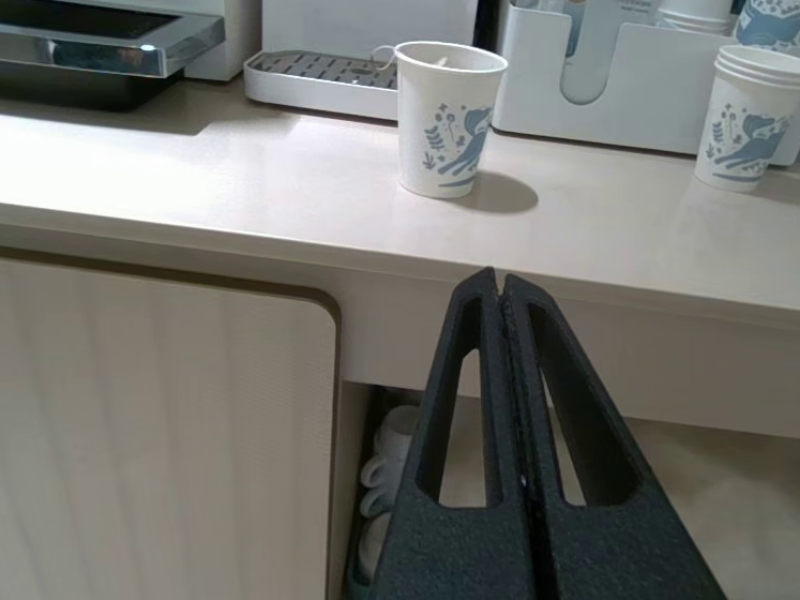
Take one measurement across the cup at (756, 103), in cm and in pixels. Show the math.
Actual size ≈ 11.4 cm
Edges: (735, 190), (770, 51)
Apparent size = √((770 - 735)² + (190 - 51)²) = 143 px
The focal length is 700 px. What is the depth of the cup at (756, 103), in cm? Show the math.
Depth = focal length · actual size / apparent size = 700 · 11.4 / 143 = 55.8 cm
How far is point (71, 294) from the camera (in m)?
0.428
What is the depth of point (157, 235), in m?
0.409
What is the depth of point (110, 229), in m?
0.408
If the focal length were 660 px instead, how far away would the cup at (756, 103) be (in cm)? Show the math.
Depth = focal length · actual size / apparent size = 660 · 11.4 / 143 = 52.6 cm
